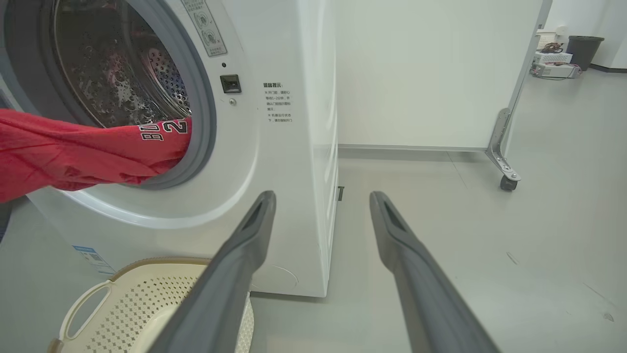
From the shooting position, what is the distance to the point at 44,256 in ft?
2.187

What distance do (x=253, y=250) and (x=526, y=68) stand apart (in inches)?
38.12

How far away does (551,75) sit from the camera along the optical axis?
187.9 centimetres

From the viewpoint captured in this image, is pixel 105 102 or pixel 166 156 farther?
pixel 105 102

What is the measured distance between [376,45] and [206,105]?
62.6 centimetres

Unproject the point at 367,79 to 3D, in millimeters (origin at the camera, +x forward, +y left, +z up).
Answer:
(796, -179, 315)

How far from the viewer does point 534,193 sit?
764mm

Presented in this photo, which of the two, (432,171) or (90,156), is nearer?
(90,156)

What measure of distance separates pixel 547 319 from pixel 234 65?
713 mm

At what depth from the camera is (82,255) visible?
526mm

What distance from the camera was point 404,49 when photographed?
72.5 centimetres

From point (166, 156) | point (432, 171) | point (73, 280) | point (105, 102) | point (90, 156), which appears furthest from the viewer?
point (432, 171)

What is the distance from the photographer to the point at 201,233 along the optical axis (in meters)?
0.417

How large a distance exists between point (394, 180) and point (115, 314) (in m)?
0.826

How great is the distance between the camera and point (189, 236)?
0.426 meters

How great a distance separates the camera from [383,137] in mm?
916

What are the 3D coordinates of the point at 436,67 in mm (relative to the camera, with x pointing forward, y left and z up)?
(740, -382, 332)

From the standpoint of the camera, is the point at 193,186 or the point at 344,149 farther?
the point at 344,149

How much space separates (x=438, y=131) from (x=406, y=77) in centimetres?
23.6

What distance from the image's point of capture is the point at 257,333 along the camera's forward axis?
46.7cm

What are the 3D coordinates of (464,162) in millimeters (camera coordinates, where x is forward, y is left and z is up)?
(941, -596, 49)

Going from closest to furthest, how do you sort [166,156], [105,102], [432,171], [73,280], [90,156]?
[90,156] < [166,156] < [105,102] < [73,280] < [432,171]

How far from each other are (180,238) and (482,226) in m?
0.754
